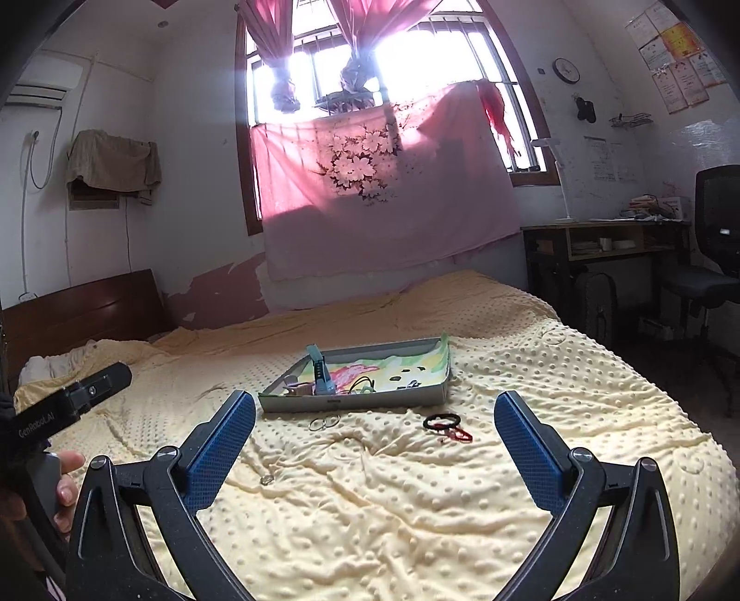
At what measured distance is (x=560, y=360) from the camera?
40.7cm

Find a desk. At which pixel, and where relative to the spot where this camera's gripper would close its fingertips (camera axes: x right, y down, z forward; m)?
(601, 241), offset (1.029, -0.355, 0.809)

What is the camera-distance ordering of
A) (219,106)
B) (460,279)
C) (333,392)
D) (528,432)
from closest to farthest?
(528,432) → (333,392) → (460,279) → (219,106)

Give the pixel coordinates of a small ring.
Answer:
[267,480]

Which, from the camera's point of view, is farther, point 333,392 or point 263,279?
point 263,279

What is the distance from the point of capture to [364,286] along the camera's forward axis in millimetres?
1456

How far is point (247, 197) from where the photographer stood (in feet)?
4.668

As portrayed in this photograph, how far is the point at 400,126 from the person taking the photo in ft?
4.098

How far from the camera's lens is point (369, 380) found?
1.663ft

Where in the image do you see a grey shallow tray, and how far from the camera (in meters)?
(351,403), 0.441 meters

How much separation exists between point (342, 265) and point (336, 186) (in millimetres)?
422

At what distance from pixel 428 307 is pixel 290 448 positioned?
0.766 metres

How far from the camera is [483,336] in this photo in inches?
28.57

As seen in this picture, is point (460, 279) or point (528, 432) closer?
point (528, 432)

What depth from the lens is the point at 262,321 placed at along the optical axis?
1.432m

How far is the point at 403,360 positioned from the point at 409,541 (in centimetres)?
44.8

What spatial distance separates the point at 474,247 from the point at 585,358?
1.015 metres

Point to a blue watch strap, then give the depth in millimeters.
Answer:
[321,372], 528 millimeters

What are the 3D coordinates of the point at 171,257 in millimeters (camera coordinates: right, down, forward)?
(-1362, -371, 1563)

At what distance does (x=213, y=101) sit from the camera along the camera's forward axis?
1279 millimetres

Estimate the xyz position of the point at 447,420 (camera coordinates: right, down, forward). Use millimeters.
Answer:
(107, 155, 375)
